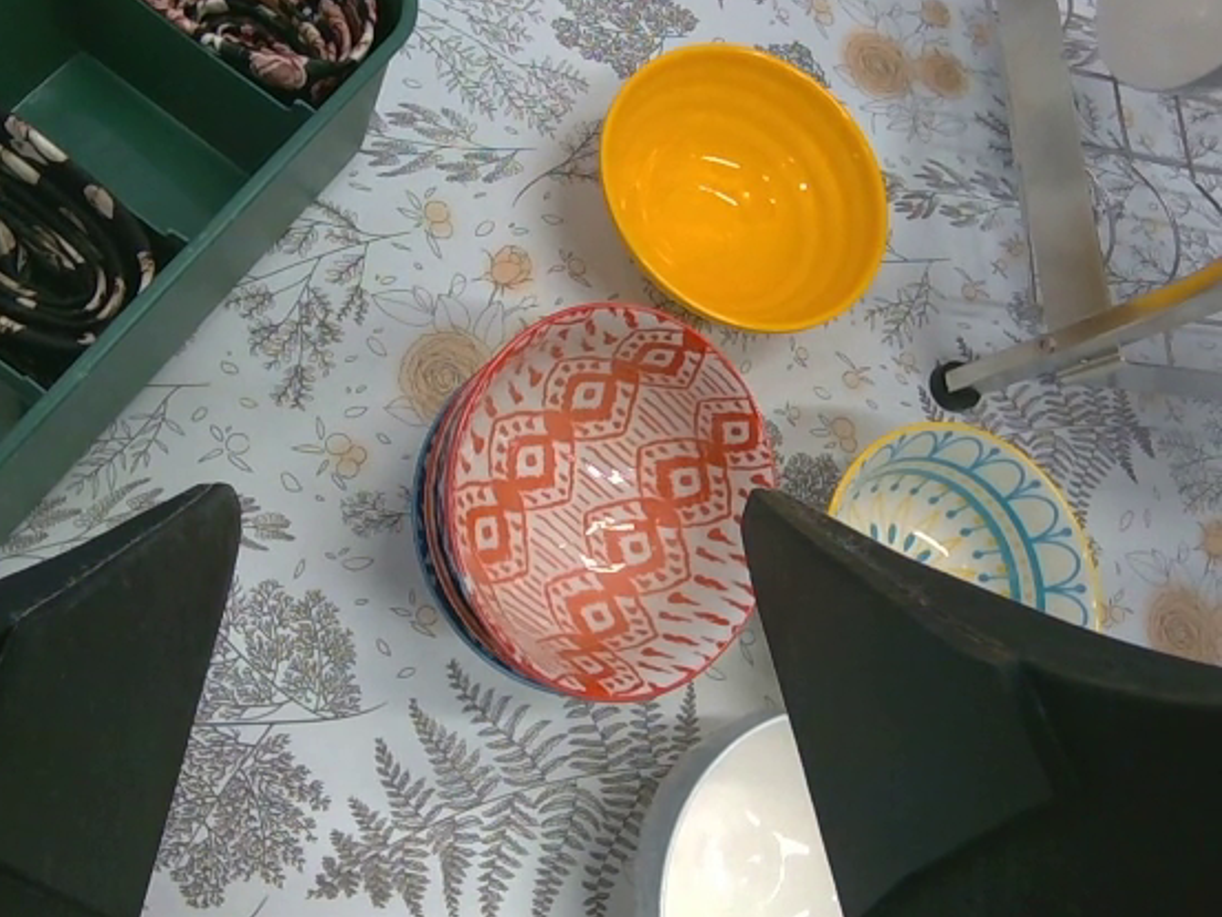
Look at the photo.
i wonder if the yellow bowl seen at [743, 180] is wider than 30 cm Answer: No.
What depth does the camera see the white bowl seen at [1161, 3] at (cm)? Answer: Approximately 36.0 cm.
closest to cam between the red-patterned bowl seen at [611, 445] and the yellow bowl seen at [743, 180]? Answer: The red-patterned bowl.
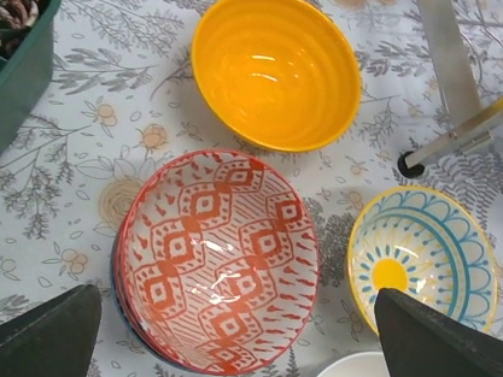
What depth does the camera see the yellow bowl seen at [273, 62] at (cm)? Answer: Approximately 36.6 cm.
